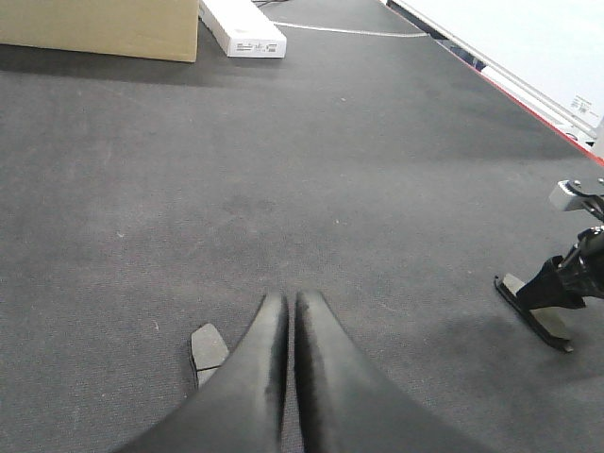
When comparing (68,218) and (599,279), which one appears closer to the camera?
(599,279)

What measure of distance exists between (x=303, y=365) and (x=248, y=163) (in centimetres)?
63.2

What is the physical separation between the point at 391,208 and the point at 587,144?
571 mm

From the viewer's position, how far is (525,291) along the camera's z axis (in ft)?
1.743

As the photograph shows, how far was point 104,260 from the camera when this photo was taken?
50.8cm

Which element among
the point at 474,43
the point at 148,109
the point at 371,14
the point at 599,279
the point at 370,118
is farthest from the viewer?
the point at 371,14

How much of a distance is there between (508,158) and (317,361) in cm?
89.2

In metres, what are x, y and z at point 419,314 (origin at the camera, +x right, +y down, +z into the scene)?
(0.144, 0.120, 0.525)

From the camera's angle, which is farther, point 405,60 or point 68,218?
point 405,60

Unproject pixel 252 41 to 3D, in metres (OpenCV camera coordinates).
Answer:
(-0.085, -0.369, 1.047)

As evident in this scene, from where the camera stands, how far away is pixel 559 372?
0.493m

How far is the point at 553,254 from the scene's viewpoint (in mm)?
657

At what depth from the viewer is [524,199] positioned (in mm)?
764

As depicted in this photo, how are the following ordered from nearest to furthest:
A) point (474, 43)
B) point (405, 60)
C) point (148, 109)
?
1. point (148, 109)
2. point (405, 60)
3. point (474, 43)

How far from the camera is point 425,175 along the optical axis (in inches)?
30.52

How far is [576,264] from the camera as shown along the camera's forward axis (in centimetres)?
46.3

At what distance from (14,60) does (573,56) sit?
3.696ft

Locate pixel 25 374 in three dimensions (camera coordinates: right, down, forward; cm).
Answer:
(-22.1, 14.0, 39.4)

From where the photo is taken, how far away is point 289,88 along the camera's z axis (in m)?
0.970

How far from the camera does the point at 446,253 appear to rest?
24.40 inches

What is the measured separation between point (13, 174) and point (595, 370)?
2.354 feet

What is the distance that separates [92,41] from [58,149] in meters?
0.359

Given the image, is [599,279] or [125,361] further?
[599,279]
